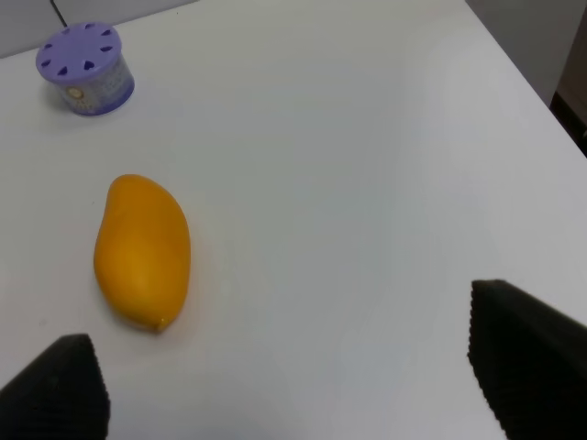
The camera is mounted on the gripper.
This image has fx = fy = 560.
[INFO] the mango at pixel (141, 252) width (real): 3 inches
